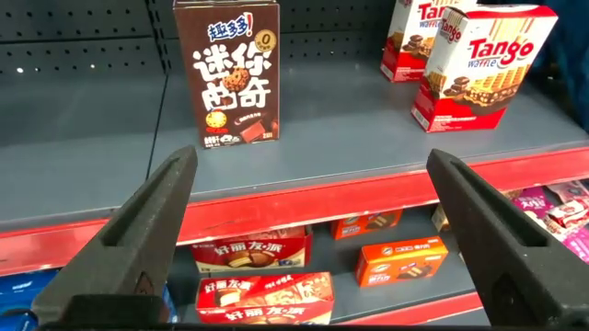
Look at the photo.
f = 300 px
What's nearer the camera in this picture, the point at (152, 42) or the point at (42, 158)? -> The point at (42, 158).
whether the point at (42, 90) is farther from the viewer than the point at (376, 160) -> Yes.
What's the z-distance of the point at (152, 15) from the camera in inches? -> 16.0 inches.
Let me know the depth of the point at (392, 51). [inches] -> 15.6 inches.
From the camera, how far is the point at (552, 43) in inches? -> 14.3 inches.
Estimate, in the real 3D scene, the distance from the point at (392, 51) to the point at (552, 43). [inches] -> 7.3 inches.
